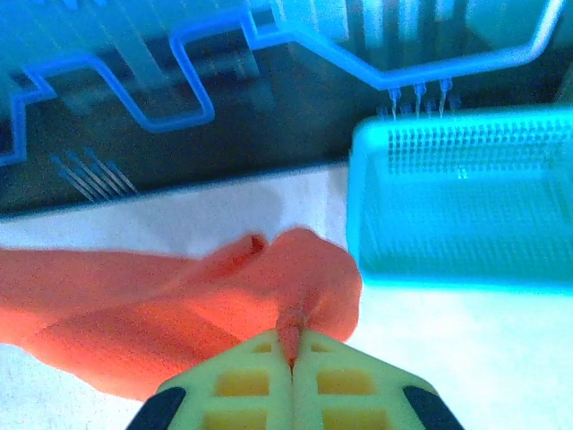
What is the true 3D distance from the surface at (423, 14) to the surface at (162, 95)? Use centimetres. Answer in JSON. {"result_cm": 37.7}
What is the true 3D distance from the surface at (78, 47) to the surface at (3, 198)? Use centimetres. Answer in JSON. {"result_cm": 47.4}
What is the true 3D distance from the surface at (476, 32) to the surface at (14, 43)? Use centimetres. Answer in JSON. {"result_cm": 60.1}
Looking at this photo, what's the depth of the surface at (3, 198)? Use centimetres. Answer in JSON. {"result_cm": 74.5}
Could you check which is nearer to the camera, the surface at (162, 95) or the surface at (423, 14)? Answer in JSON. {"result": "surface at (423, 14)"}
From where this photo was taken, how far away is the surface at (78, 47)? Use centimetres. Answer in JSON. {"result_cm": 46.1}
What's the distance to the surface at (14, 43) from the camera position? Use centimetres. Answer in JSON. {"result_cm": 45.5}
